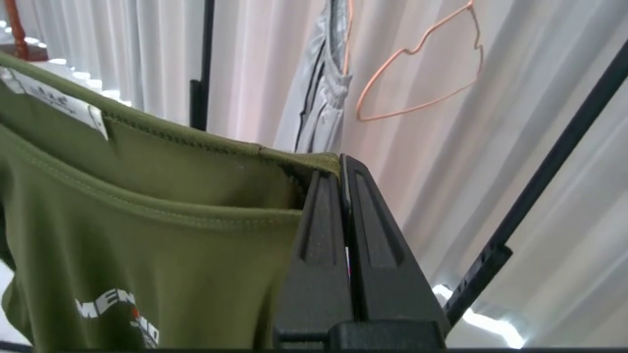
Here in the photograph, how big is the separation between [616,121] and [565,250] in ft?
1.327

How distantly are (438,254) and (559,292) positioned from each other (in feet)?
1.271

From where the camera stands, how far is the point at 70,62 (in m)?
2.182

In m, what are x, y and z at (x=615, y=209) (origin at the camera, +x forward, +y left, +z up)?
(0.864, -0.853, -0.095)

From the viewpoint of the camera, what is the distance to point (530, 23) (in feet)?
2.799

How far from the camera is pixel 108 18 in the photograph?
5.852ft

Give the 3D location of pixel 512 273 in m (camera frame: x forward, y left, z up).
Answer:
(1.082, -0.705, -0.339)

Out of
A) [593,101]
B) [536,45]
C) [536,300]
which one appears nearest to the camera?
[593,101]

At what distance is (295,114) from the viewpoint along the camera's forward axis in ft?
2.188

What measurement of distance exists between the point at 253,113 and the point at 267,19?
41.5 cm

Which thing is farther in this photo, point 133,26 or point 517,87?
point 133,26

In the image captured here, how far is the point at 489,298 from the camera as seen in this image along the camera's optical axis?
3.807 ft

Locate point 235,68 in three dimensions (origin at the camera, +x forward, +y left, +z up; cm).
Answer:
(148.3, 34.7, 50.2)

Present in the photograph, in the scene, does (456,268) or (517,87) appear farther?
(456,268)

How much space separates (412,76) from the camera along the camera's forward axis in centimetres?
106.4

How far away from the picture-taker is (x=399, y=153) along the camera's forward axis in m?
1.181

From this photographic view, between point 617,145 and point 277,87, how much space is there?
45.54 inches

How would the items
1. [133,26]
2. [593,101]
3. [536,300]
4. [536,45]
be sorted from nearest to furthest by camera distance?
[593,101], [536,45], [536,300], [133,26]

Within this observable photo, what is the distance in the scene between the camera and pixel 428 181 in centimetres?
115.0

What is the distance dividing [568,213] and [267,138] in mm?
1164

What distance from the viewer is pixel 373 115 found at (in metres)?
1.195

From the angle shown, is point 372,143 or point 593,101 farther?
point 372,143

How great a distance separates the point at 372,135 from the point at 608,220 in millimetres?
753
